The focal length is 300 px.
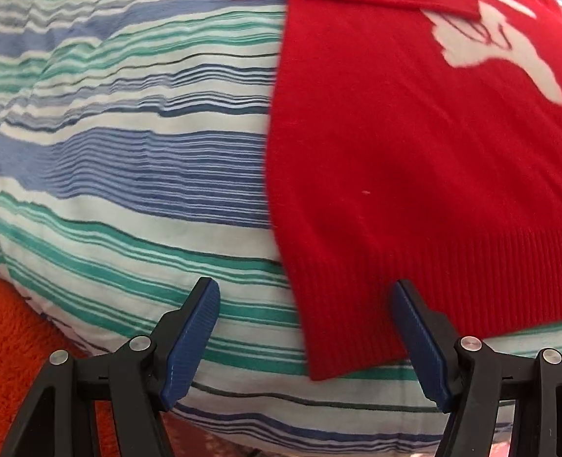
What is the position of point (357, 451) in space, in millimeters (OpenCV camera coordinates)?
(32, 104, 109)

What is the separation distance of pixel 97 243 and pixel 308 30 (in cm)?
19.8

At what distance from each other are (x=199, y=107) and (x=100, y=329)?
0.450 ft

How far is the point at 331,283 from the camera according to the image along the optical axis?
0.124 meters

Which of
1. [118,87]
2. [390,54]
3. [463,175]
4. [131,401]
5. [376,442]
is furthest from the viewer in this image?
[118,87]

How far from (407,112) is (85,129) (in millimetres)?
217

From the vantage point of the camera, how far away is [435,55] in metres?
0.167

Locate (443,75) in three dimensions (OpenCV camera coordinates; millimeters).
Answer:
(105, -98, 159)

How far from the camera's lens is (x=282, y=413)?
114 mm

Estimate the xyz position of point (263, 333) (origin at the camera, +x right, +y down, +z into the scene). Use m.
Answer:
(-0.008, 0.044, 0.122)

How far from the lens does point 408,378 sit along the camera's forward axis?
109mm

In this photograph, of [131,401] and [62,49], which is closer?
[131,401]

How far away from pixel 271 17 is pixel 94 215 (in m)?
0.199

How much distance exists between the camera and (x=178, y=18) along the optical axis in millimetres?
224

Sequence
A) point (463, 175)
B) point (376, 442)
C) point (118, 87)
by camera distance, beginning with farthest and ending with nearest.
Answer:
1. point (118, 87)
2. point (463, 175)
3. point (376, 442)

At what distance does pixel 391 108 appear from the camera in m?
0.152

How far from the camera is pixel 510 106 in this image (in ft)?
0.472

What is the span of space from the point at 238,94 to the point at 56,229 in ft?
0.447

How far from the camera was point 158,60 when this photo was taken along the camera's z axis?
0.201 m

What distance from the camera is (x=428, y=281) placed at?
0.119 m

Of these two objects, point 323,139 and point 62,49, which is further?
point 62,49

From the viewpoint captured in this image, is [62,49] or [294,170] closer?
[294,170]

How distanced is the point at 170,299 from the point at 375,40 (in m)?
0.206
